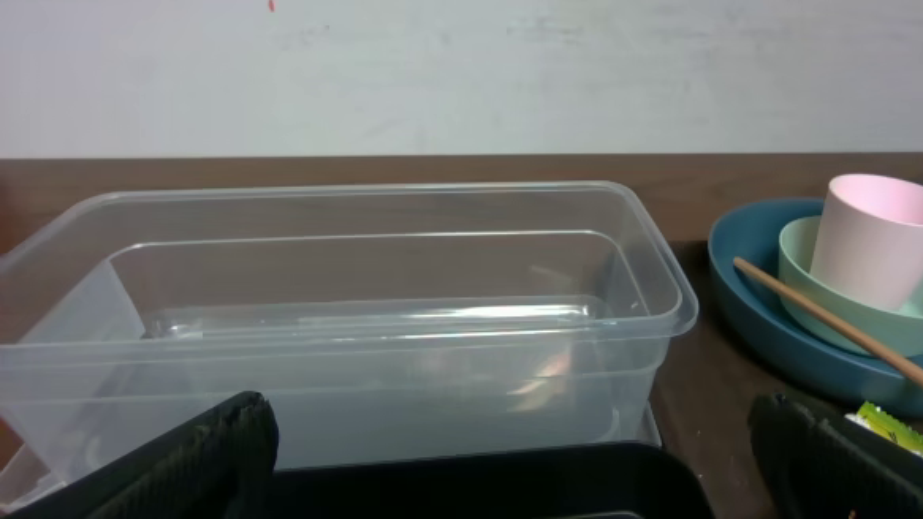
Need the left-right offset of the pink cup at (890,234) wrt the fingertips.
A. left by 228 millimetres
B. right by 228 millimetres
B. right by 228 millimetres
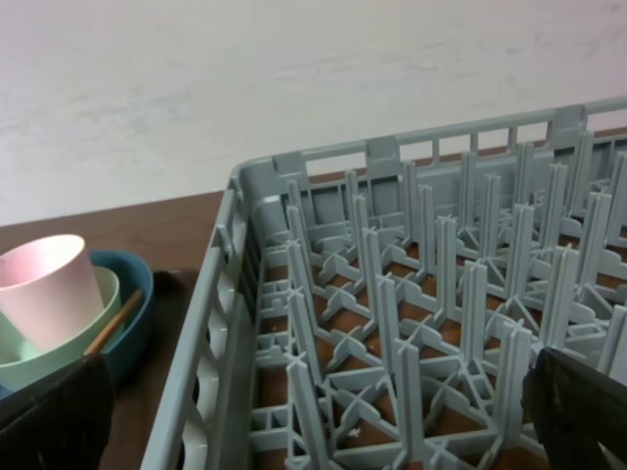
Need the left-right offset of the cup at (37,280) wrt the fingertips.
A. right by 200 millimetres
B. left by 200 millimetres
B. left by 200 millimetres
